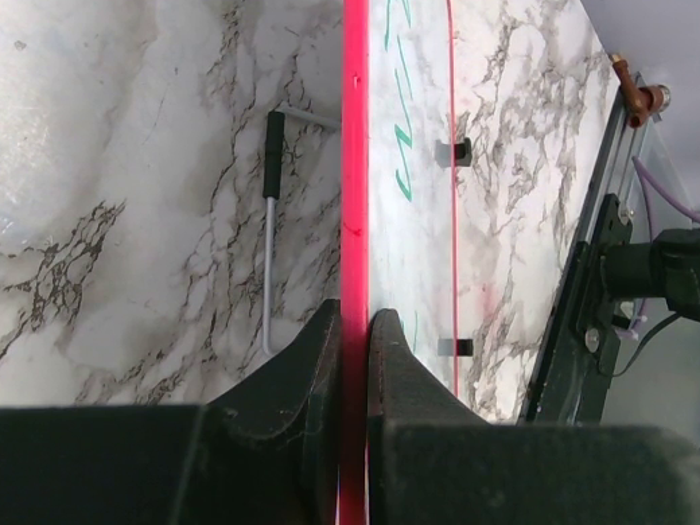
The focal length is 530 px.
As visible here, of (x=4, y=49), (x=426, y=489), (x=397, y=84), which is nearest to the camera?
(x=426, y=489)

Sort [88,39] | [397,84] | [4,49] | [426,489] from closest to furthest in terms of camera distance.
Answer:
[426,489]
[397,84]
[4,49]
[88,39]

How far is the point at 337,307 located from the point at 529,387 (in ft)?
1.348

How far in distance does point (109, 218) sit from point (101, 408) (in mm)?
248

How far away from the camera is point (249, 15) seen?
318 mm

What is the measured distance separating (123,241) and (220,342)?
7.4 cm

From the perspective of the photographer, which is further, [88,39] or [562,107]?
[562,107]

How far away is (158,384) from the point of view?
10.70 inches

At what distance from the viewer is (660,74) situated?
69.2 centimetres

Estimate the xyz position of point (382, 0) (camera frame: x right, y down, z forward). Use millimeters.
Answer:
(10, -78, 156)

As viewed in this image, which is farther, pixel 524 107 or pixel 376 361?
pixel 524 107

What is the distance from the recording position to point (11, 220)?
235 millimetres

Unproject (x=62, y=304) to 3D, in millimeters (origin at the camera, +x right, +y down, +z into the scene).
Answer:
(-131, 19, 246)

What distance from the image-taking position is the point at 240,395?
0.086 metres

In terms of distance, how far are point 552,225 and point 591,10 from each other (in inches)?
12.60

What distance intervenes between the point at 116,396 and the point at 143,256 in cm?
6.9

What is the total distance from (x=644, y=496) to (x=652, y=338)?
30.78 inches

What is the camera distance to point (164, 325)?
275mm

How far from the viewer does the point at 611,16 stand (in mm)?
651

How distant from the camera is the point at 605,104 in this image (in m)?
0.648

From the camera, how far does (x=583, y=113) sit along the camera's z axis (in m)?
0.606

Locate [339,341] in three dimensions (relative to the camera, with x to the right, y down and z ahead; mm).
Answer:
(-2, 18, 119)
